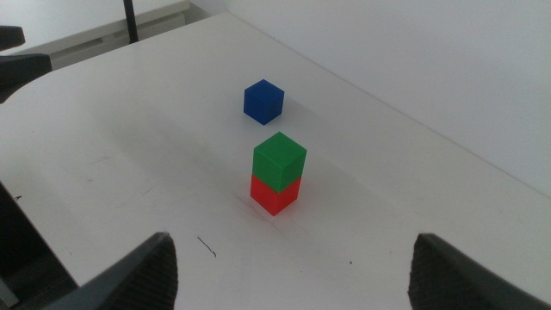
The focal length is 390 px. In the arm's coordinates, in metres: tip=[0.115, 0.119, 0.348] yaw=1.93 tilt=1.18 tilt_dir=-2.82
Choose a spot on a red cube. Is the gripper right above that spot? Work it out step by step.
Red cube: pixel (275, 195)
Where the gripper would land: below the picture
Gap right in the picture ≈ 0.023 m
Gap up in the picture ≈ 0.287 m
Picture right, in the arm's axes = (cos(yaw), sin(yaw)) = (cos(1.93), sin(1.93)) = (-0.352, 0.936)
Picture up, in the arm's axes = (-sin(yaw), cos(yaw)) = (-0.936, -0.352)
Move = gap right * picture right + gap up * picture up = 0.023 * (-0.352, 0.936) + 0.287 * (-0.936, -0.352) = (-0.277, -0.079) m
New position = tip + move = (0.115, 0.119) + (-0.277, -0.079) = (-0.162, 0.040) m
Distance to move = sqrt((-0.277)^2 + (-0.079)^2) = 0.288 m
Lined up (within 0.02 m)? 0.288 >= 0.02, so no
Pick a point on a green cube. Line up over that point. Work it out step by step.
Green cube: pixel (280, 160)
Where the gripper would land: below the picture
Gap right in the picture ≈ 0.023 m
Gap up in the picture ≈ 0.294 m
Picture right, in the arm's axes = (cos(yaw), sin(yaw)) = (cos(1.93), sin(1.93)) = (-0.352, 0.936)
Picture up, in the arm's axes = (-sin(yaw), cos(yaw)) = (-0.936, -0.352)
Move = gap right * picture right + gap up * picture up = 0.023 * (-0.352, 0.936) + 0.294 * (-0.936, -0.352) = (-0.283, -0.082) m
New position = tip + move = (0.115, 0.119) + (-0.283, -0.082) = (-0.168, 0.037) m
Distance to move = sqrt((-0.283)^2 + (-0.082)^2) = 0.295 m
Lined up already (within 0.02 m)? 0.295 >= 0.02, so no
